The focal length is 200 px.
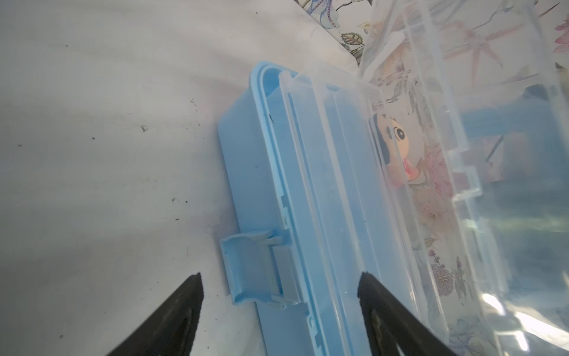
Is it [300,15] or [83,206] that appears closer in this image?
[83,206]

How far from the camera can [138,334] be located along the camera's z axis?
0.06 metres

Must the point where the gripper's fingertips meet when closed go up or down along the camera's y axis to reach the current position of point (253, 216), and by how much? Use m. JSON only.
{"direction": "up", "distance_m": 0.019}

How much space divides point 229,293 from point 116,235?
0.293 ft

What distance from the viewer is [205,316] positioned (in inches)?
5.68

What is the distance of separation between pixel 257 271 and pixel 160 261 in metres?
0.07

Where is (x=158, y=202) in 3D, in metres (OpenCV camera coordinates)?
(-0.086, 0.019, 0.139)

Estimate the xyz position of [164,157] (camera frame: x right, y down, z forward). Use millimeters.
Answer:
(-87, -11, 149)

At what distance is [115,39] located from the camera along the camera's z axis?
144 mm

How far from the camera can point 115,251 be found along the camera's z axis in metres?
0.12

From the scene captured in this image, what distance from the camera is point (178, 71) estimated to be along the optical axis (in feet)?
0.57

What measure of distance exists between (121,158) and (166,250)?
0.210 ft

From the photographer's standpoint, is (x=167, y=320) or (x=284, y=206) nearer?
(x=167, y=320)

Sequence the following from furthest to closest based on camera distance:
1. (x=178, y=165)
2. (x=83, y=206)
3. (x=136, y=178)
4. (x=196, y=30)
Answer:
(x=196, y=30)
(x=178, y=165)
(x=136, y=178)
(x=83, y=206)

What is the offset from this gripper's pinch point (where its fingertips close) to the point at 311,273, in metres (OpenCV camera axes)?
(0.020, 0.010, 0.034)

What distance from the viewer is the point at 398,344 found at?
66 millimetres

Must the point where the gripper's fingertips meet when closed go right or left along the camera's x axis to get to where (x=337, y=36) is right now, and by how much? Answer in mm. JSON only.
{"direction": "right", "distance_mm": 166}

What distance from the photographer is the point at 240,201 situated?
0.17 meters

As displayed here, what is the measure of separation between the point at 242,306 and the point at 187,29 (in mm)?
241

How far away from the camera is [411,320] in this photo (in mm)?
66

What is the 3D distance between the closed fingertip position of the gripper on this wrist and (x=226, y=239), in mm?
77

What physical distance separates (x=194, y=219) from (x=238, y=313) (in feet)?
0.26

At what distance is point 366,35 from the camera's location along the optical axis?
0.62 metres

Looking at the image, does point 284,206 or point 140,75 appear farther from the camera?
point 140,75

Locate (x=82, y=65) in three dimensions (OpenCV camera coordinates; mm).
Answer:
(-126, -64, 126)

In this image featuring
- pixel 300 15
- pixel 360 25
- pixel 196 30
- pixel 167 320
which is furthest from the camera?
pixel 360 25

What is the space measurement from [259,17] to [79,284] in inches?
13.10
